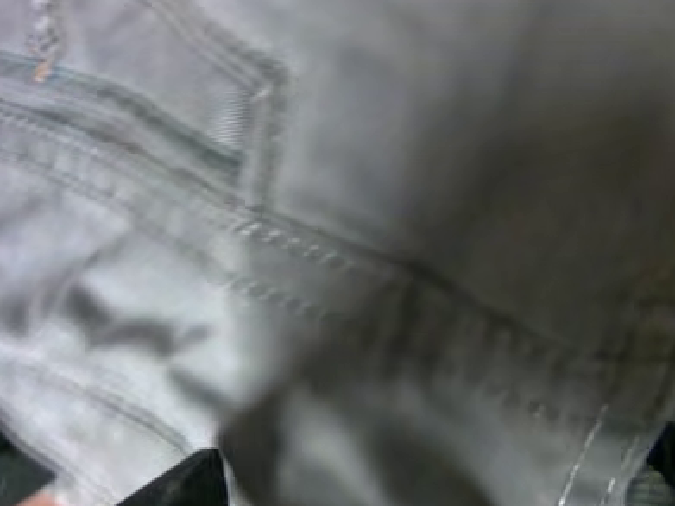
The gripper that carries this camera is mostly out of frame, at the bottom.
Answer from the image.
finger alignment to the grey cloth @ (327,227) ... 0.5 inches left; 1.9 inches up.
